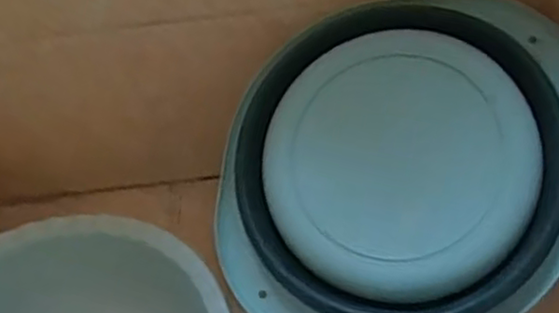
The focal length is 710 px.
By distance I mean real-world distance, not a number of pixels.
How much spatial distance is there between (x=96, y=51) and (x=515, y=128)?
486 mm

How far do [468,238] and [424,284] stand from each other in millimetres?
61

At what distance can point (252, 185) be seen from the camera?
74.6cm

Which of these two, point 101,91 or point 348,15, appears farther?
point 101,91

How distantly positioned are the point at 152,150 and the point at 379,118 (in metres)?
0.400

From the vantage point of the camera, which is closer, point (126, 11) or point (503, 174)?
point (503, 174)

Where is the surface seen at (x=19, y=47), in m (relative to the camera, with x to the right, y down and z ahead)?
(-0.304, -0.128, 0.852)

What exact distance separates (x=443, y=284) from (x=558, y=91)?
0.774 ft

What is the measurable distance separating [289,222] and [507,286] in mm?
220

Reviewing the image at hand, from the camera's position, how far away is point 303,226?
70.9cm

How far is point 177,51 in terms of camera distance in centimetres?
84.8

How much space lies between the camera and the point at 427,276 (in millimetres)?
660

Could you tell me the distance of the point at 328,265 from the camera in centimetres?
69.6

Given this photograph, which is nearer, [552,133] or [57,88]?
[552,133]

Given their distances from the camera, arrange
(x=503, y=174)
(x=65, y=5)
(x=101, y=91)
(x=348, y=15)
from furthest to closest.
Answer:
(x=101, y=91)
(x=65, y=5)
(x=348, y=15)
(x=503, y=174)

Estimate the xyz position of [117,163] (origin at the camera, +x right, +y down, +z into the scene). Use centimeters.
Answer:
(-22.0, 0.9, 98.3)

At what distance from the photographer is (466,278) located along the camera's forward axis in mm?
662

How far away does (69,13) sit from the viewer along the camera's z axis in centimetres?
80.8

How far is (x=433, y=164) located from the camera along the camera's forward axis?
2.169 feet

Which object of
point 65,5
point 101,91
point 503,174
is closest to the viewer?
point 503,174

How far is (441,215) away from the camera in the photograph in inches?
25.81

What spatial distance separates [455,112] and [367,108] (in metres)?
0.086

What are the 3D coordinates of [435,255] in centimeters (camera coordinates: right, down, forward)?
(14.6, 9.3, 65.5)
